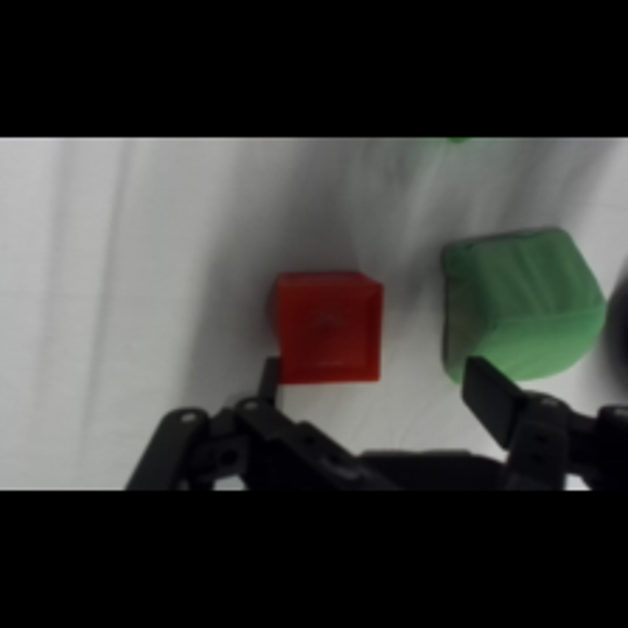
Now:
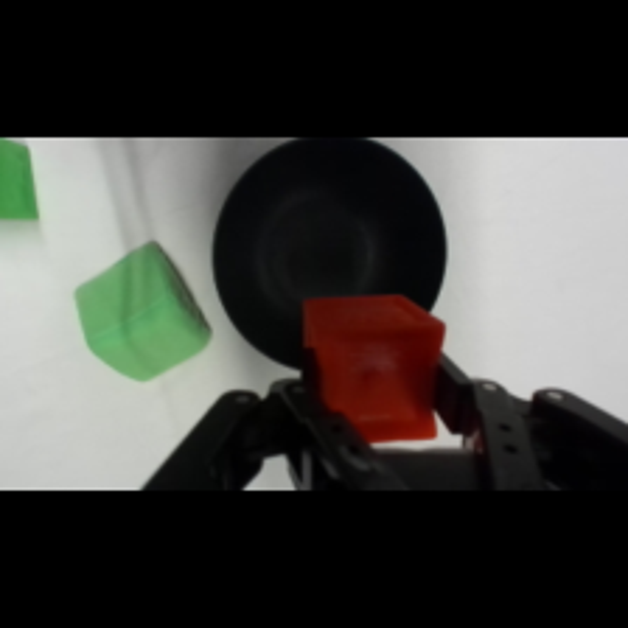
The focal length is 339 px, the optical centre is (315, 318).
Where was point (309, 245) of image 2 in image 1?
out of view
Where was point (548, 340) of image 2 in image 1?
out of view
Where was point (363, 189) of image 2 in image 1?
out of view
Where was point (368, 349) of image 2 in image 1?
moved
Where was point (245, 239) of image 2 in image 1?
out of view
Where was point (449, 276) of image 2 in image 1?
out of view
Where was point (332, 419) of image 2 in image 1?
on the gripper
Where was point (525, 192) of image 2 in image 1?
out of view
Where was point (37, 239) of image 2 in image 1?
[444, 165]
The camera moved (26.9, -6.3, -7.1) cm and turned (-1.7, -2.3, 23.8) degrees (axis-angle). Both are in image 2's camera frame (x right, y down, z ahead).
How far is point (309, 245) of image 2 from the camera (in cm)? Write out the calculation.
Same point in image 1: out of view, so can't triangulate
Estimated depth ≈ 30.2 cm
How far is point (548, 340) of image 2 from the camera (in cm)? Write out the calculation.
Same point in image 1: out of view, so can't triangulate
Estimated depth ≈ 36.6 cm
